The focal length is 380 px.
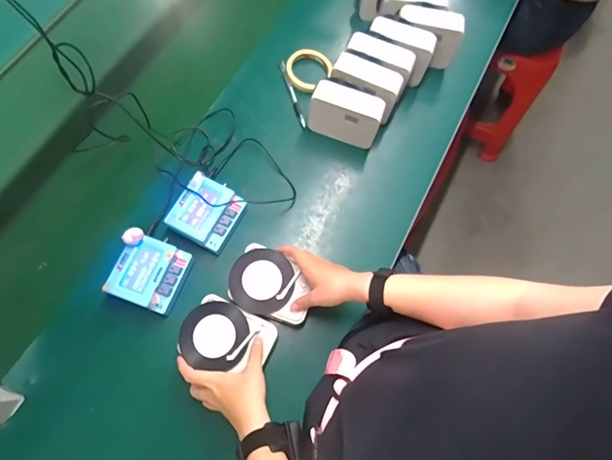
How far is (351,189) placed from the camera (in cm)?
70.3

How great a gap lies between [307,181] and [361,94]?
6.91 inches

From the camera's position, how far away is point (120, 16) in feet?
2.721

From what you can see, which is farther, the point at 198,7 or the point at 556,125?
the point at 556,125

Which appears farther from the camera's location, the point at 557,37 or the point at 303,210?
the point at 557,37

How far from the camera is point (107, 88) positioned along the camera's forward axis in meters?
0.797

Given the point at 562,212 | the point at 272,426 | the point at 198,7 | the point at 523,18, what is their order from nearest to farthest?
the point at 272,426, the point at 198,7, the point at 523,18, the point at 562,212

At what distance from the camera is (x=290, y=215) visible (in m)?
0.673

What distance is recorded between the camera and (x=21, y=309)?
76.5 centimetres

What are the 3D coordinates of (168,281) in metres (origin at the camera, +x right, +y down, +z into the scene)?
(-0.215, 0.081, 0.589)

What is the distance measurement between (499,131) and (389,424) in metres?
1.469

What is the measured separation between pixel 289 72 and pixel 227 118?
0.515 ft

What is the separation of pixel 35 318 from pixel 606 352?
0.936m

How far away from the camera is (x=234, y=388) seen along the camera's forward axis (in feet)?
1.611

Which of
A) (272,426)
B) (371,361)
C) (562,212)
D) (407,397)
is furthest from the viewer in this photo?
(562,212)

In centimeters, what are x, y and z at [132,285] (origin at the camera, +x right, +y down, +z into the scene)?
(-26.6, 8.6, 57.9)

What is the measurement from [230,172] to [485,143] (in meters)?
1.228

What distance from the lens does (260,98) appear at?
74.0cm

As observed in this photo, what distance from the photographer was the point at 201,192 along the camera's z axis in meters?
0.630

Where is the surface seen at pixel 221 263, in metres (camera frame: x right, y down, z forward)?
(-0.145, 0.057, 0.649)

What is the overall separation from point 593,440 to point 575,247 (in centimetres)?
187.9

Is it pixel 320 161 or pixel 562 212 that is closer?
pixel 320 161

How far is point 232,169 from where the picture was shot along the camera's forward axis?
68.8 centimetres
